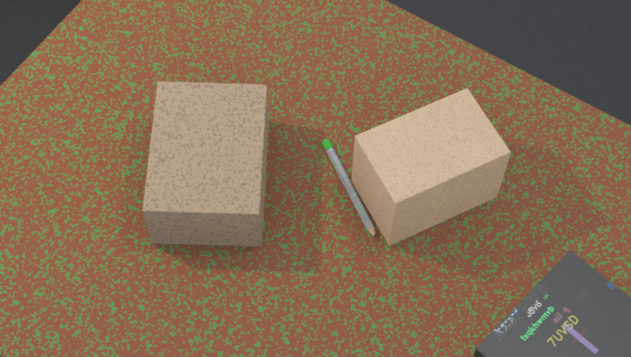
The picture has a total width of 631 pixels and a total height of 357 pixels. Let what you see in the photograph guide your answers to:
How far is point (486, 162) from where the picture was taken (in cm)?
113.7

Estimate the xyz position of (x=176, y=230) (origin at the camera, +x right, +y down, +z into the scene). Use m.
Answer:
(-0.143, 0.054, 1.170)

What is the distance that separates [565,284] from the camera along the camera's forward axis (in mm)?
1157

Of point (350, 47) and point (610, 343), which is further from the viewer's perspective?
point (350, 47)

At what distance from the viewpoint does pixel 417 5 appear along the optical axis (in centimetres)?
226.0

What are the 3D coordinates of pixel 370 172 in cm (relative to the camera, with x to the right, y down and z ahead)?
(5.6, -0.6, 115.3)

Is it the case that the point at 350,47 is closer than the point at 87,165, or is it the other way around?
the point at 87,165

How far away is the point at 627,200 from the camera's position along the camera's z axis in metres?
1.227

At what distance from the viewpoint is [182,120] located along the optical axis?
3.887 ft

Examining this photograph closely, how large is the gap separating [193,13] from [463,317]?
48.6 cm

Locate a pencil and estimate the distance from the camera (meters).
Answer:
(349, 187), 1.223 meters

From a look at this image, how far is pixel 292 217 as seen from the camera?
1.214m

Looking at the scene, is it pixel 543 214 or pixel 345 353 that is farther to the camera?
pixel 543 214

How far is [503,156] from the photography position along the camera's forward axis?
114.4 centimetres

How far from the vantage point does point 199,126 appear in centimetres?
118.2

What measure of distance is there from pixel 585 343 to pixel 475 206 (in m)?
0.190

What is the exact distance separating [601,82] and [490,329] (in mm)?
1135

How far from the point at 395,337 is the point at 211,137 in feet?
0.912
